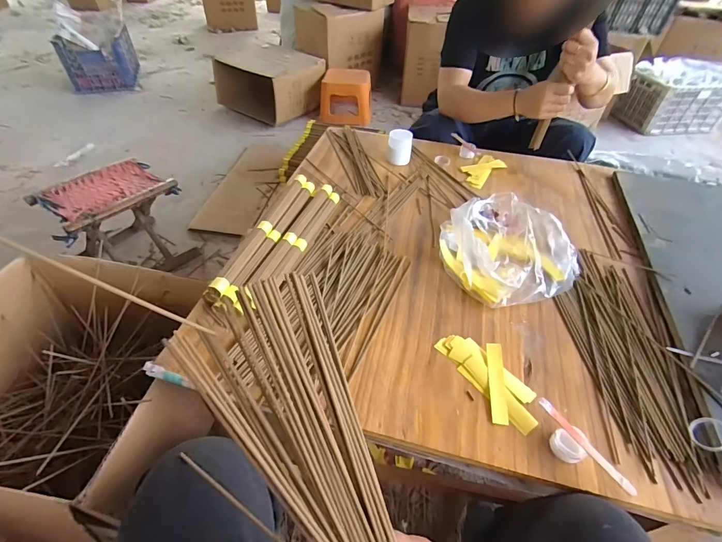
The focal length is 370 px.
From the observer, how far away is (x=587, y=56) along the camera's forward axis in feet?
2.426

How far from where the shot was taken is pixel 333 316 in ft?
1.816

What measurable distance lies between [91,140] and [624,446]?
221.7 cm

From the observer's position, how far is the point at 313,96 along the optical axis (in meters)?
1.958

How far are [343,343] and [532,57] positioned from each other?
97.4cm

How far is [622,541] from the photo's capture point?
0.353 meters

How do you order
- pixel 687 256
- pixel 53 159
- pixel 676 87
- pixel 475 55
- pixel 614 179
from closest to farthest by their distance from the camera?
pixel 687 256 → pixel 614 179 → pixel 475 55 → pixel 53 159 → pixel 676 87

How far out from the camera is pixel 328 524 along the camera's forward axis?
0.274m

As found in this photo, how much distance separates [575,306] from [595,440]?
0.703 ft

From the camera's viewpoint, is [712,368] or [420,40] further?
[420,40]

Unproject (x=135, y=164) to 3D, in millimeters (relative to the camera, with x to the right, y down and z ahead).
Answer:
(-714, -338, 1173)

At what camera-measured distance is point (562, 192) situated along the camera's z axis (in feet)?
2.697

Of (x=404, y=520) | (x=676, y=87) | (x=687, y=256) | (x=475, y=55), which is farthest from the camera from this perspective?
(x=676, y=87)

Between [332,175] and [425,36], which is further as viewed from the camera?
[425,36]

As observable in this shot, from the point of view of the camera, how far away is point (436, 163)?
88.9 cm

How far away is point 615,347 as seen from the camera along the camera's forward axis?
53.6 centimetres

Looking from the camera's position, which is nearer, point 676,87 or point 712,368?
point 712,368

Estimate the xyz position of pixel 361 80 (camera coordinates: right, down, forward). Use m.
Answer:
(0.004, -0.980, 1.905)

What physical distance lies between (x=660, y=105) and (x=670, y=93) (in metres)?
0.060

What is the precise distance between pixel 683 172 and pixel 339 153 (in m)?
1.046

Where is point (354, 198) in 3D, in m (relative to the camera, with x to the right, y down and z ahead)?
(-0.014, -0.152, 0.777)

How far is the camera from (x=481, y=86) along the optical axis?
41.54 inches

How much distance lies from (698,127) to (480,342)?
2.356 meters
